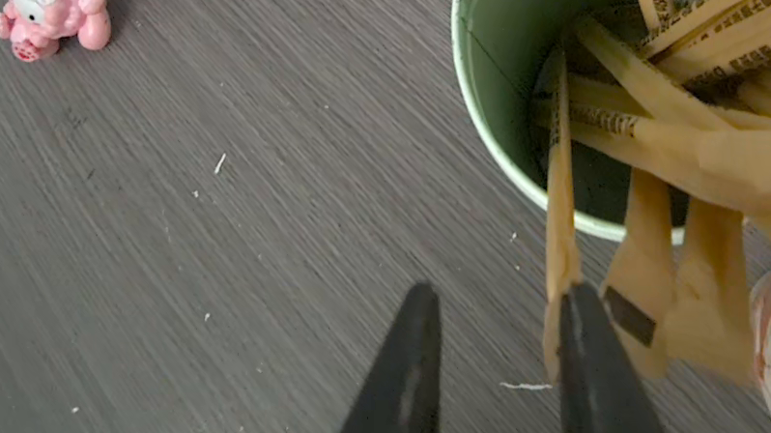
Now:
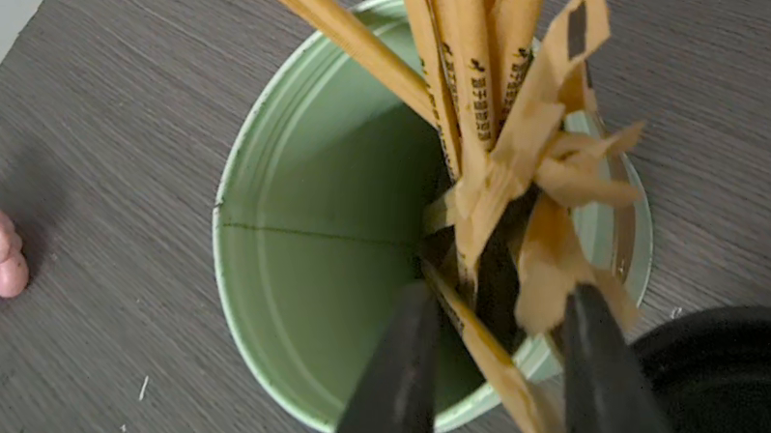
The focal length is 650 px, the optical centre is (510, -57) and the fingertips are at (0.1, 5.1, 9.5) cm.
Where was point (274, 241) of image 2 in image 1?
[474, 47]
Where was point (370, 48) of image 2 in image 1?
out of view
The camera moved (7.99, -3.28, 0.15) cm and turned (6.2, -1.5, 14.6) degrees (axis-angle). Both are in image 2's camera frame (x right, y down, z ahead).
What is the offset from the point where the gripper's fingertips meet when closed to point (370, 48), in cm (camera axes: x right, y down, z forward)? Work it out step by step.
Match in image 1: out of view, so can't triangulate
Estimated depth ≈ 18.2 cm
Right of the camera ≈ -3.9 cm
Down from the camera ≈ 2.7 cm
Offset = (right, down, depth) - fingertips = (-3.9, 2.7, 18.2) - (0.1, 5.1, 9.5) = (-4.0, -2.4, 8.7) cm
Between the fingers? no
